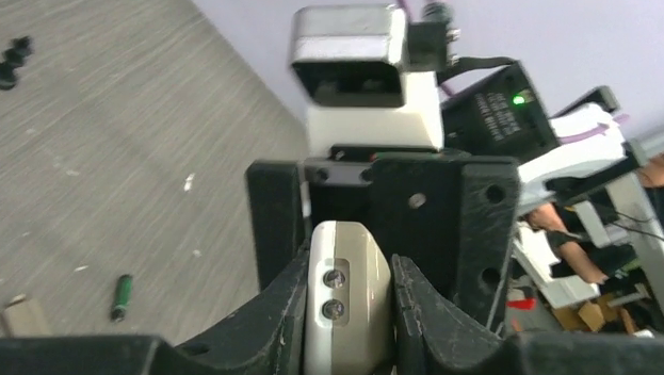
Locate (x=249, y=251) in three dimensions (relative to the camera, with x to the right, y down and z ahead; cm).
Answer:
(-10.1, 8.1, 57.9)

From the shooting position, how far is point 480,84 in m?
0.26

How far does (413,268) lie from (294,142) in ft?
2.17

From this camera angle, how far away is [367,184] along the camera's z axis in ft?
0.67

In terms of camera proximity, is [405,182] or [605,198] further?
[605,198]

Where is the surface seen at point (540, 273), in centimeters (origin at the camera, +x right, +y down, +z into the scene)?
(68.4, 28.0, 145.0)

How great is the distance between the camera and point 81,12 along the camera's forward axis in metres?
0.55

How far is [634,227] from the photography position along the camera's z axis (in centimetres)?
89.3

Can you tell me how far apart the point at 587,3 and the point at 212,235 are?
24.23 inches

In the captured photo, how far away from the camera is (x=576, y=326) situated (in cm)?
383.5

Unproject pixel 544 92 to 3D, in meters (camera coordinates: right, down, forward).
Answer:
(0.348, -0.156, 0.737)

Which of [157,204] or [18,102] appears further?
[157,204]

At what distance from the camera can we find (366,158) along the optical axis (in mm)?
209

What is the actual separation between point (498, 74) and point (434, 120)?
77 mm

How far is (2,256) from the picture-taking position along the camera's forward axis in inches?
14.81

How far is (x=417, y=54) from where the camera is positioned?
0.17m

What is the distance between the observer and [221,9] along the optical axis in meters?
0.75

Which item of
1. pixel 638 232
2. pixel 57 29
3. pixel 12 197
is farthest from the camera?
pixel 638 232

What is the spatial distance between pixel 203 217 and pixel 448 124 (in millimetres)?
366

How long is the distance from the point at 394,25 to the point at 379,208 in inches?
2.97

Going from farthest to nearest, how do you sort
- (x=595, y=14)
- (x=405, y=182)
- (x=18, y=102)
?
(x=595, y=14), (x=18, y=102), (x=405, y=182)

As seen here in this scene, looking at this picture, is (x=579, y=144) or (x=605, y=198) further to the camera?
(x=605, y=198)

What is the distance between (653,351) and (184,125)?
1.998 feet
